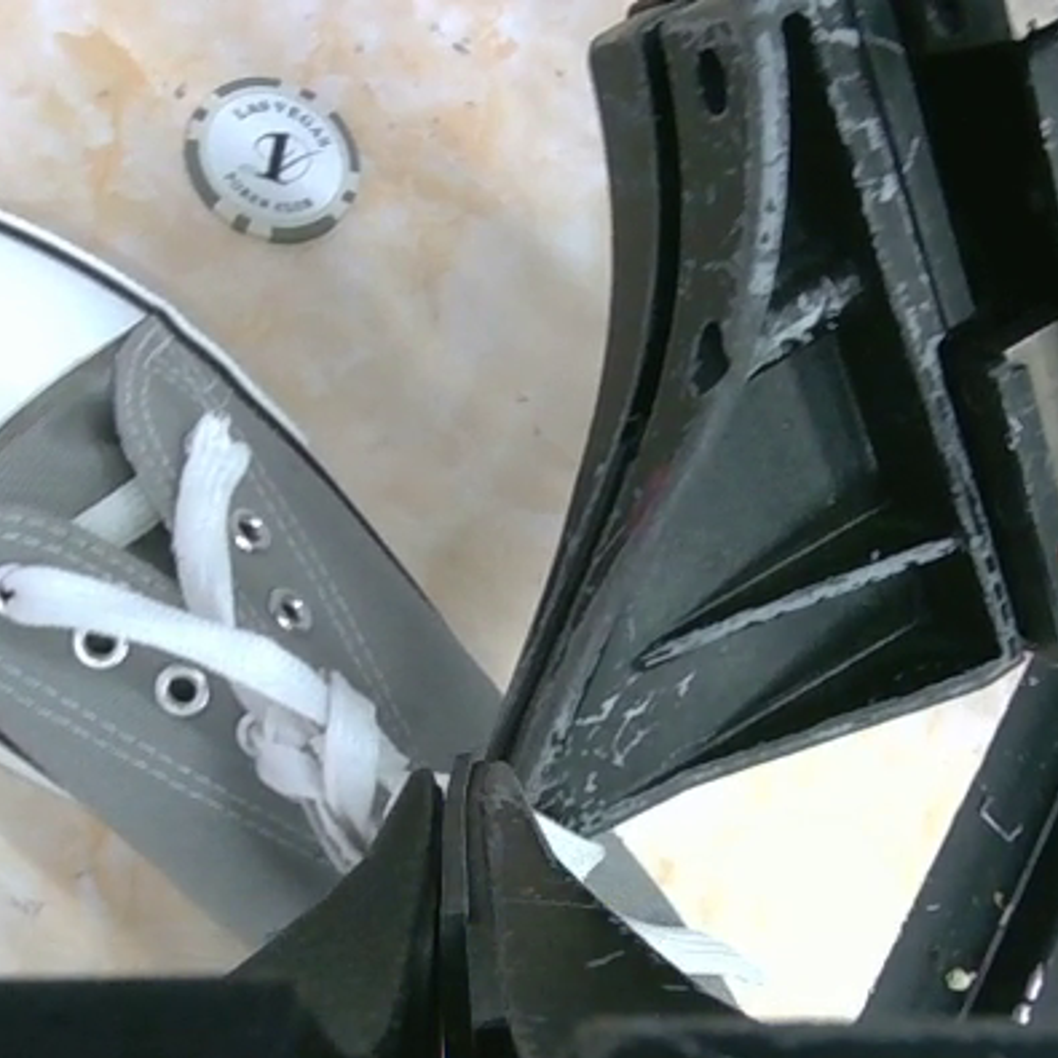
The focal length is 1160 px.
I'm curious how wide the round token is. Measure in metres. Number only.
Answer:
0.040
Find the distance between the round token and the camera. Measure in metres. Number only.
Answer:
0.266
